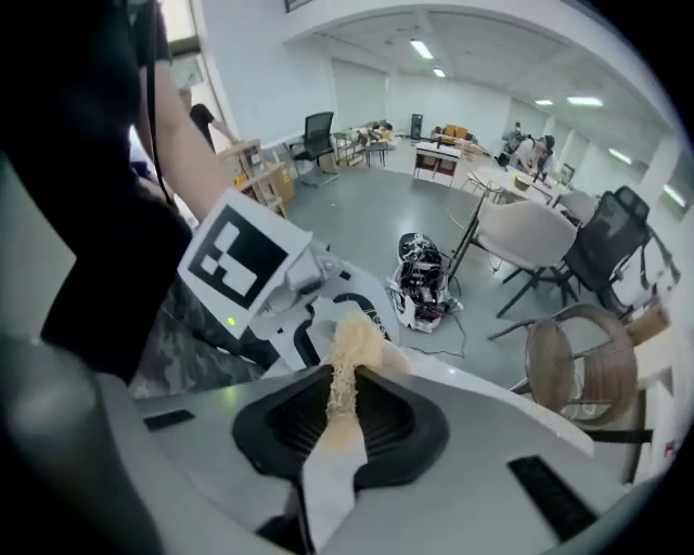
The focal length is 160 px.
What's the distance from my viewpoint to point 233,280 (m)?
0.093

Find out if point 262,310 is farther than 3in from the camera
yep

